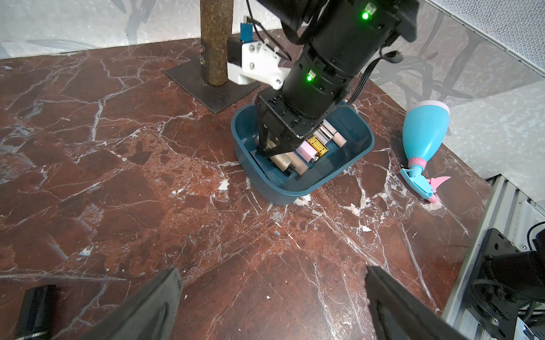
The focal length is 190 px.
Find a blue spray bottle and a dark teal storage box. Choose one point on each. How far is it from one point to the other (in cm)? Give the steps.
Blue spray bottle: at (428, 117), depth ~ 42.2 cm
Dark teal storage box: at (273, 187), depth ~ 24.4 cm
Difference in the image plane ~ 36.9 cm
Depth difference = 42.2 - 24.4 = 17.8 cm
Straight-line distance = sqrt(difference in the image plane**2 + depth difference**2) = sqrt(36.9**2 + 17.8**2) = 41.0 cm
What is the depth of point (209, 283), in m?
0.23
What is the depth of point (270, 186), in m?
0.24
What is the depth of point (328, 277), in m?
0.27
